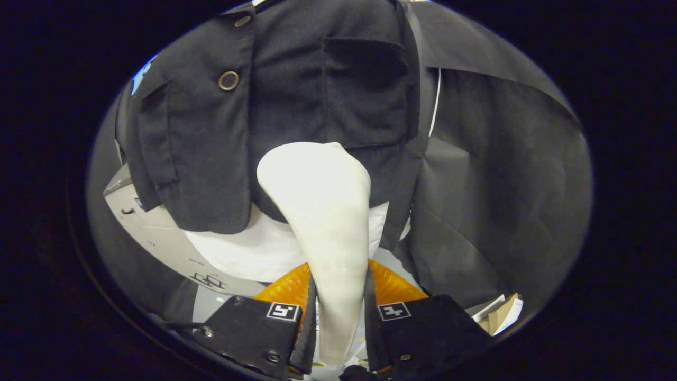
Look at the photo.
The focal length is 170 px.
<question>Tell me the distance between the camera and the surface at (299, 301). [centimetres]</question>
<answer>Roughly 7.9 centimeters</answer>
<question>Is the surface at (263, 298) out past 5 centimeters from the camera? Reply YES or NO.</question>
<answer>YES</answer>
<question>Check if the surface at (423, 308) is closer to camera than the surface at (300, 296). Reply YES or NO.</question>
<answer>YES</answer>
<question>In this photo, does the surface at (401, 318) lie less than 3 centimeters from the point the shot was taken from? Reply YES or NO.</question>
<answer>NO</answer>
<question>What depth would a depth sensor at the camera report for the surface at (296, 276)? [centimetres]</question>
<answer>Roughly 10.7 centimeters</answer>
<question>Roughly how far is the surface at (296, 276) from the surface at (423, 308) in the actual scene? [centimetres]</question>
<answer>Roughly 8.6 centimeters</answer>
